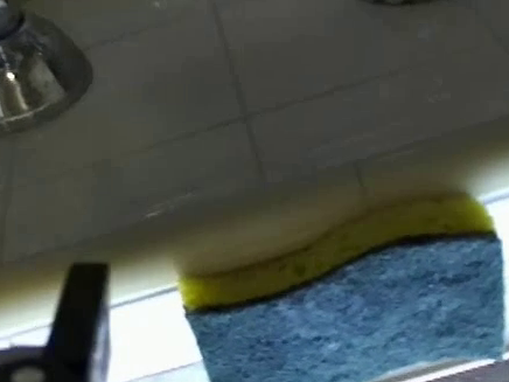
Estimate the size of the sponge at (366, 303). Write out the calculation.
Real size ≈ 11.1 cm
Edge pixels: (200, 352), (502, 264)
Size in the image = √((502 - 200)² + (352 - 264)²) = 315 px
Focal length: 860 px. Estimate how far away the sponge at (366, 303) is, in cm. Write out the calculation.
Depth = focal length · real size / size in the image = 860 · 11.1 / 315 = 30.3 cm
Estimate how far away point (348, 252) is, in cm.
30.1
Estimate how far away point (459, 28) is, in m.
0.367
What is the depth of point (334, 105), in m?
0.351
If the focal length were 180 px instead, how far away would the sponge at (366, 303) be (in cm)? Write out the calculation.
Depth = focal length · real size / size in the image = 180 · 11.1 / 315 = 6.3 cm
